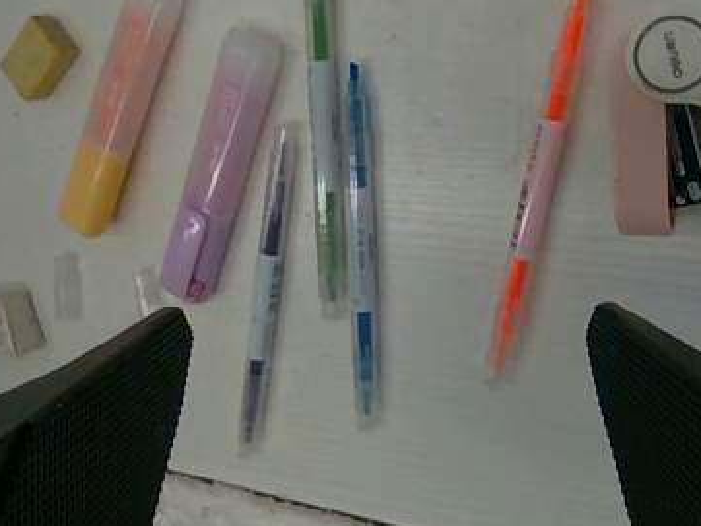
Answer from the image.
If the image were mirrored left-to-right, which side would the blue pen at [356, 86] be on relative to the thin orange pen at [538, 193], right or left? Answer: right
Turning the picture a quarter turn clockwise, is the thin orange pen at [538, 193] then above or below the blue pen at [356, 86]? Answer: below
